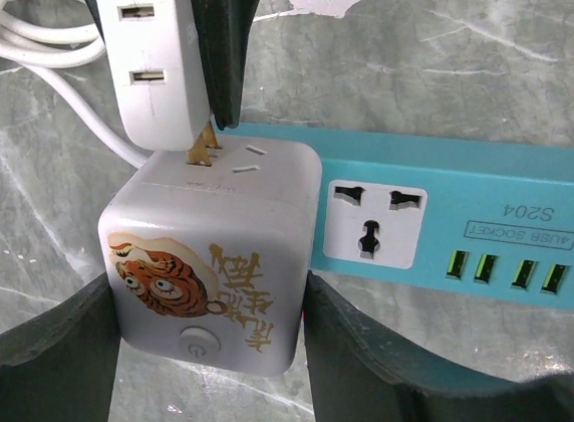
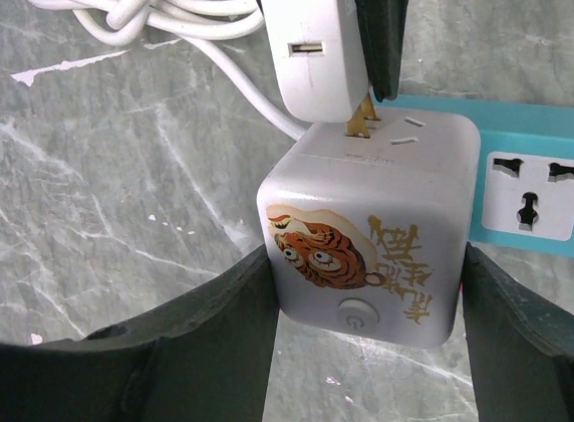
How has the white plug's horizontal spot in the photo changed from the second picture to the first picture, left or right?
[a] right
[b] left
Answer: b
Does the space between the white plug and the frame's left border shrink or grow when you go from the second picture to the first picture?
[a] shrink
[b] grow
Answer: a
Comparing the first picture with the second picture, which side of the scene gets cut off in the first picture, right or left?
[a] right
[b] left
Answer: b
